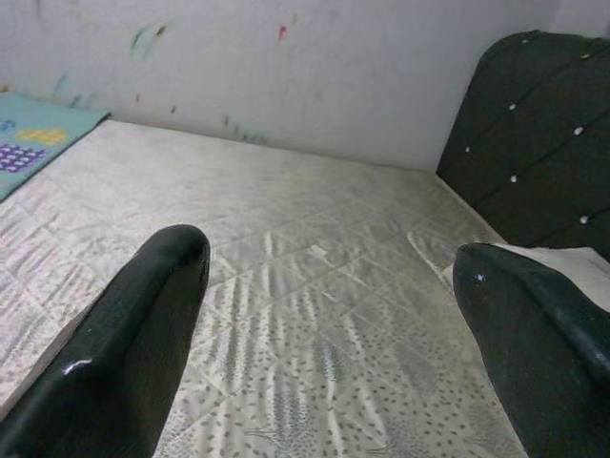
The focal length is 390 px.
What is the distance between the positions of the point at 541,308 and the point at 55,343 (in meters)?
0.082

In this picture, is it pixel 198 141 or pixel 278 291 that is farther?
pixel 198 141

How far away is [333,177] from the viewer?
1.260m

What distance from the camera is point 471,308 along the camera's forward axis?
0.094m

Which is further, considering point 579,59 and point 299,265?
point 579,59

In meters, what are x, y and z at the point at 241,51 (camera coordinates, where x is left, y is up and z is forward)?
(0.222, 0.582, 1.268)

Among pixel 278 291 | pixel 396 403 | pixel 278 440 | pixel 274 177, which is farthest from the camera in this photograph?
pixel 274 177

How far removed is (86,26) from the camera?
1.188 metres

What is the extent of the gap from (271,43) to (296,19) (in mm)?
110

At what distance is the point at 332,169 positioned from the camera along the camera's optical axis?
1.327 m

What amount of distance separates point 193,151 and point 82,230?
0.533m

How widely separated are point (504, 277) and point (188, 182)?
1007mm

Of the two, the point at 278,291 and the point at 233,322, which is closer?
the point at 233,322

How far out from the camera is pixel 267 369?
55.3 centimetres

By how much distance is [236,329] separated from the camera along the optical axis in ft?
1.989

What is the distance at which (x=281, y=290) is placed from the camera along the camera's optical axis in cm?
71.4

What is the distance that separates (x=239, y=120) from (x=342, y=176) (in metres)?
0.424

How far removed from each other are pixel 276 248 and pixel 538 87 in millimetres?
857

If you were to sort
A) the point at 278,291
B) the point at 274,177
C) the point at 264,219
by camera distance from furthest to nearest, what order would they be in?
the point at 274,177 > the point at 264,219 > the point at 278,291

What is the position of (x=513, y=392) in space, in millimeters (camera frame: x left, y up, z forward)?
(-41, -33, 78)

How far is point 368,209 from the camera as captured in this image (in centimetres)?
111.1

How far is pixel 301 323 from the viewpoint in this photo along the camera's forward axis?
2.134ft

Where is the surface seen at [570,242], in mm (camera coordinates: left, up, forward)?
(-618, -33, 917)
